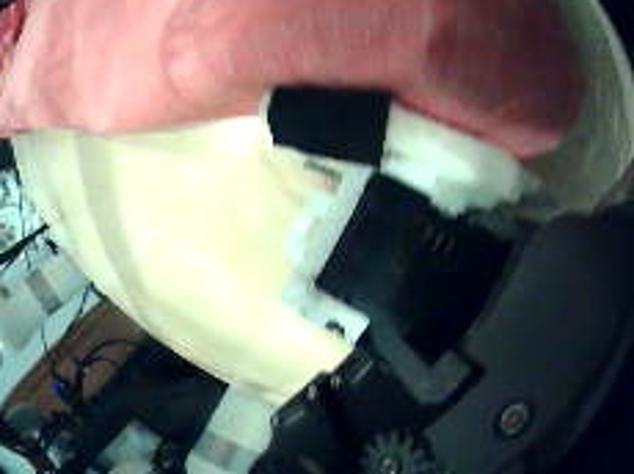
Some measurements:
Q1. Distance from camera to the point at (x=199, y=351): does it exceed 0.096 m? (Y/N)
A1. Y

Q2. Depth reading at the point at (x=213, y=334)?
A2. 0.151 m

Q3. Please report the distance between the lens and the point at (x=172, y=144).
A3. 0.062 m

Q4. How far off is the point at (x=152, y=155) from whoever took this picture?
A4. 0.067 m

